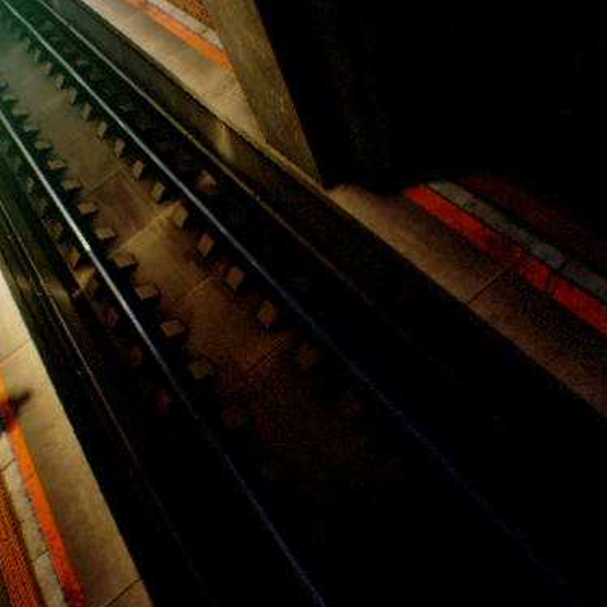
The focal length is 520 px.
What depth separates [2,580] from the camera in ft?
18.3

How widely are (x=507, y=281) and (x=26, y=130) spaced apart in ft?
39.8

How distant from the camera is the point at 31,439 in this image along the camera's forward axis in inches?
258

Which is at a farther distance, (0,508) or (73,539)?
(0,508)

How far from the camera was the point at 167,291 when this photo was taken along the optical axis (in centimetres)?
891

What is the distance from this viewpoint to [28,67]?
15093 mm

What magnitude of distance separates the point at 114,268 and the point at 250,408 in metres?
3.98

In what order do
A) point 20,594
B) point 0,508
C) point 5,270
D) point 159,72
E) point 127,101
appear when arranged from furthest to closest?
1. point 127,101
2. point 159,72
3. point 5,270
4. point 0,508
5. point 20,594

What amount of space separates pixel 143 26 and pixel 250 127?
15.9 ft

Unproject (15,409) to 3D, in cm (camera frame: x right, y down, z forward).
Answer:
(-392, 146, 689)

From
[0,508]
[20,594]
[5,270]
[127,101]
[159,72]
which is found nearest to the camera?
[20,594]

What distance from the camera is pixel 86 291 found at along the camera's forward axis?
9541mm

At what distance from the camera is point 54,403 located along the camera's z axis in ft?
22.1

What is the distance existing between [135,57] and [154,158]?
3.25m

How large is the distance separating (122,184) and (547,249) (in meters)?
8.40

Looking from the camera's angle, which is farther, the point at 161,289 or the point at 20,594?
the point at 161,289

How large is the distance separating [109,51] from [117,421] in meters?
10.2

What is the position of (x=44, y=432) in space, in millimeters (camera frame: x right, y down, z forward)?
(-3348, 1685, 6533)

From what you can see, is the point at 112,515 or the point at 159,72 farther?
the point at 159,72

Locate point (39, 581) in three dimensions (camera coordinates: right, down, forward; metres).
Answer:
(-2.92, 3.08, 5.44)

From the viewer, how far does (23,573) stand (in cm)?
554

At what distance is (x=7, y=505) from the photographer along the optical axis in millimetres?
6074

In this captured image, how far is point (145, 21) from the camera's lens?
11.5m
